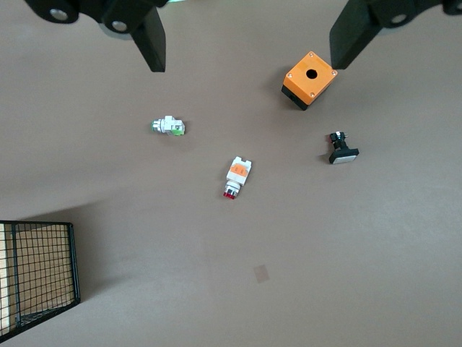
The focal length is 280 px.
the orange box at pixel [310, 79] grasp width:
0.095 metres
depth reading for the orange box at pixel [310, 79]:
0.547 metres
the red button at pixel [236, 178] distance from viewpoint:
0.548 metres
